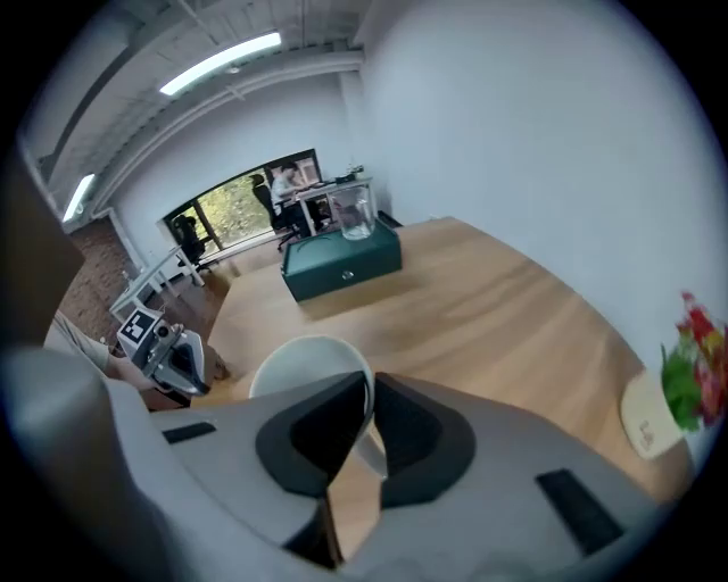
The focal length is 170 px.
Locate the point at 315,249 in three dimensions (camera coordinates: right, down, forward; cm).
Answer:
(-10.9, -8.5, 36.9)

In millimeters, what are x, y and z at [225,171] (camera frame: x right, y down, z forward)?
(-2510, -2109, 2226)

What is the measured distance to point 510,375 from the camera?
0.173 metres

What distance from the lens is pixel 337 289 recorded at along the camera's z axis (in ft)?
1.189

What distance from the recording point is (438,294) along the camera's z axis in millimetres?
308

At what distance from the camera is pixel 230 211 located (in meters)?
2.760

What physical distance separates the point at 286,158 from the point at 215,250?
97.95 inches

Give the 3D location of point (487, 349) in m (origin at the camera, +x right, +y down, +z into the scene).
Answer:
(0.178, 0.090, 0.210)

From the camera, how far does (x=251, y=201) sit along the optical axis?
278.6cm

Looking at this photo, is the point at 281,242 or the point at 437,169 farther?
the point at 281,242

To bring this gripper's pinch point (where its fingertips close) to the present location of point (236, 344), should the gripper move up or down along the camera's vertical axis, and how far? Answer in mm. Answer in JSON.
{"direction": "down", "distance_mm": 62}

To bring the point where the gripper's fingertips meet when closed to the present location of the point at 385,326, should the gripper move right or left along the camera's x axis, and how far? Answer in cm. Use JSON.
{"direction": "right", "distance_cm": 4.0}

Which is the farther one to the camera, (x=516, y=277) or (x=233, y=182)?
(x=233, y=182)

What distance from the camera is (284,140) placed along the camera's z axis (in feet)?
7.326

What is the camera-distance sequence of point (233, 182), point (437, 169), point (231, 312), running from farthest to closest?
point (233, 182) > point (437, 169) > point (231, 312)

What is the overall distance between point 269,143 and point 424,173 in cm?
273.5

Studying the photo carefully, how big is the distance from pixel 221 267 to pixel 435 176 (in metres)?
3.686

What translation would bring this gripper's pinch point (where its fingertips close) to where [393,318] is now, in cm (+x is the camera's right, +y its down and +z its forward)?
(5.5, 0.0, 17.9)

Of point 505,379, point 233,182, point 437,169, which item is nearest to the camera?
point 505,379

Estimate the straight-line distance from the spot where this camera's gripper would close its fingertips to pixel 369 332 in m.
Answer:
0.167

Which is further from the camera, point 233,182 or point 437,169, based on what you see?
point 233,182

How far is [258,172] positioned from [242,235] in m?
1.367

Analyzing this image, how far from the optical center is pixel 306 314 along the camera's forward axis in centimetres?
32.4

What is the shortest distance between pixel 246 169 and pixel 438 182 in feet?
10.525

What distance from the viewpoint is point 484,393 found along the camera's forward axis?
0.167m

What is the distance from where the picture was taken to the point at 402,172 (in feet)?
5.637

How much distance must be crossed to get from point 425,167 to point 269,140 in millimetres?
2735
